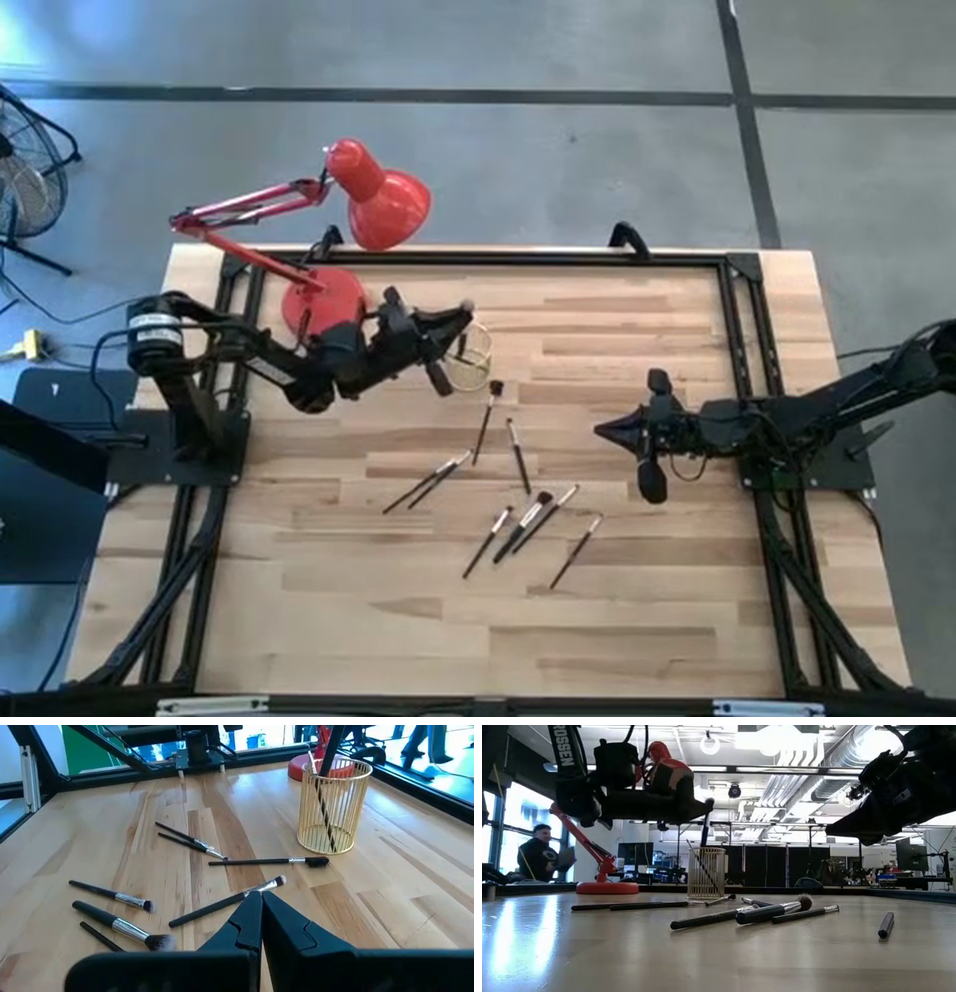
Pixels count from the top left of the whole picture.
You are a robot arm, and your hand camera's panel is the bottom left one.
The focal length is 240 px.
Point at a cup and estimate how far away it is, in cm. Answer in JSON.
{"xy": [334, 803], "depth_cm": 28.0}
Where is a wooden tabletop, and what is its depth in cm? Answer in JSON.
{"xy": [385, 895], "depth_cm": 25.1}
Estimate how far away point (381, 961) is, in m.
0.034
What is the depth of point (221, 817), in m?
0.416
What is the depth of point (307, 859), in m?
0.299
